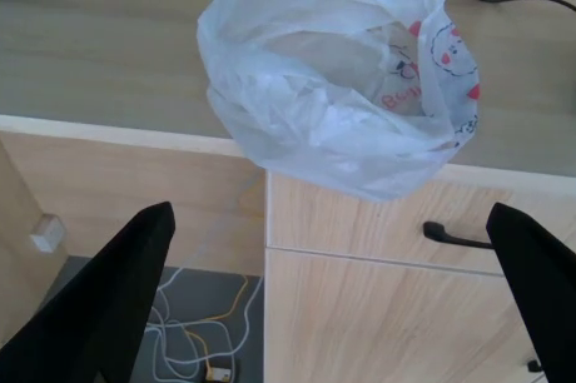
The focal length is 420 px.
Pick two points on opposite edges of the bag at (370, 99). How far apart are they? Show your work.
Real size ≈ 24.6 cm
Opposite edges: (209, 99), (476, 99)
Size in the image = 476 − 209 = 267 px
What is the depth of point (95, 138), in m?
0.370
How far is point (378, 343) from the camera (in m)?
0.616
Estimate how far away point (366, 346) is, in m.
0.623
